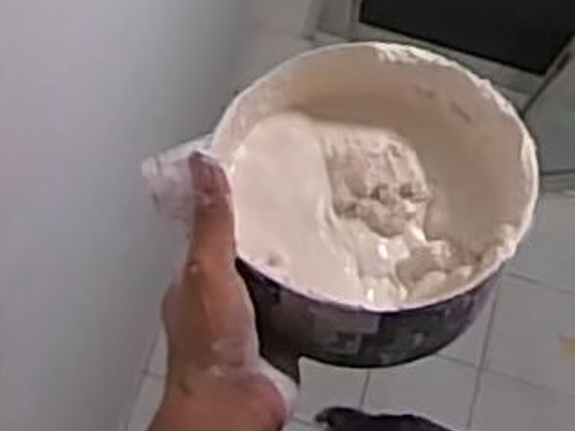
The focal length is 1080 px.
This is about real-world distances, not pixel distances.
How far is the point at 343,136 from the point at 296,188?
0.044 meters

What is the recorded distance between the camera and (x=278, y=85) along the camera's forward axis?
2.113ft

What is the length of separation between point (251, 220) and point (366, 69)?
0.118 metres

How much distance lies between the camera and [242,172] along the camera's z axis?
2.105 ft

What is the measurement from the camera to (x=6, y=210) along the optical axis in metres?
0.763

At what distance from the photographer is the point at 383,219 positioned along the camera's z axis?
632mm

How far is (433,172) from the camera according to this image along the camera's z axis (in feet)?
2.143

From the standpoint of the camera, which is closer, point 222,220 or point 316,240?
point 222,220

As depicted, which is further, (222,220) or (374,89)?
(374,89)

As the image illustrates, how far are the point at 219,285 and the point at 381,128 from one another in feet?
0.569

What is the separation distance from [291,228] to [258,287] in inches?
3.20

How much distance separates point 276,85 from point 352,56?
0.052m

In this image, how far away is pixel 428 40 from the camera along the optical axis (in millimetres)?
2768

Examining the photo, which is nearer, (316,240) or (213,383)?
(213,383)

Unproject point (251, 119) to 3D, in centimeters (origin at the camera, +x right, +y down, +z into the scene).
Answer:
(-2.2, -5.7, 64.6)

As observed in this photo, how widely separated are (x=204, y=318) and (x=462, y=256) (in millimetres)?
161

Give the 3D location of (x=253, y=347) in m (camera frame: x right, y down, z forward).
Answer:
(-0.017, 0.067, 0.548)

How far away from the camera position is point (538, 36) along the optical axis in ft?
9.028

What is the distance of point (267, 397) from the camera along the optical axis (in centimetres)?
54.7

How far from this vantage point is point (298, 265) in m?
0.629

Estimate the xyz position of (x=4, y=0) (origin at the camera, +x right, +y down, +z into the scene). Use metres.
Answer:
(-0.200, -0.152, 0.753)
